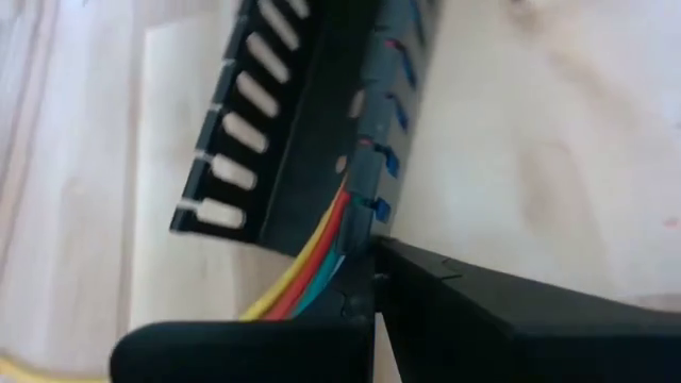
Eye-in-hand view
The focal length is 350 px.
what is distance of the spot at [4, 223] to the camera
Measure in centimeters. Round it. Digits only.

19

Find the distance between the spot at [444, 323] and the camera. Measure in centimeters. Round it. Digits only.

6

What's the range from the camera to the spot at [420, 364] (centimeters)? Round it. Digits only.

7

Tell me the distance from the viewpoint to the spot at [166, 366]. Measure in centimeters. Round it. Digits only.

3

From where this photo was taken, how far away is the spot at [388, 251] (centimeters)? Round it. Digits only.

9

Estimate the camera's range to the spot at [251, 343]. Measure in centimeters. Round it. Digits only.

3

